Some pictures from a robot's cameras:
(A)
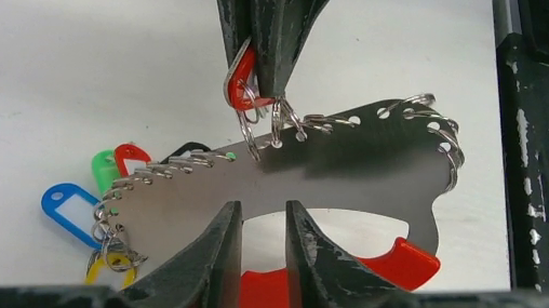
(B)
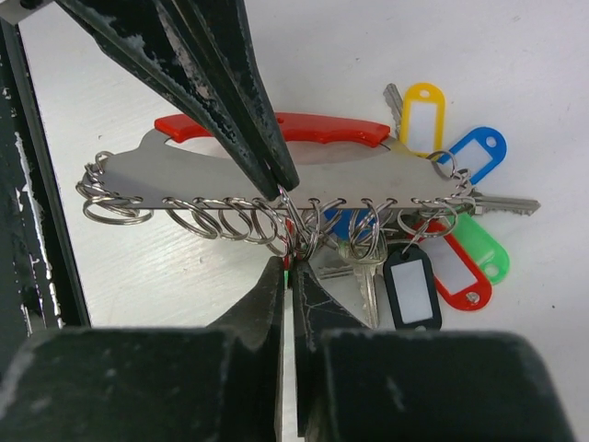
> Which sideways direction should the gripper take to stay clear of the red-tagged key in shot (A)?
right
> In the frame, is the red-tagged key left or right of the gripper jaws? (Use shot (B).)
right
